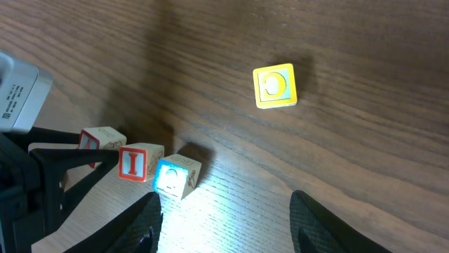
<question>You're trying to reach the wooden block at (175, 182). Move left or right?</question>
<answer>Hmm, left.</answer>
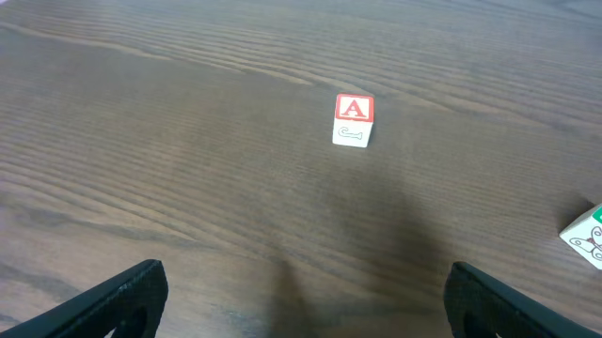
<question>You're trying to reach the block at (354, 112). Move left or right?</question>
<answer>Hmm, right.</answer>
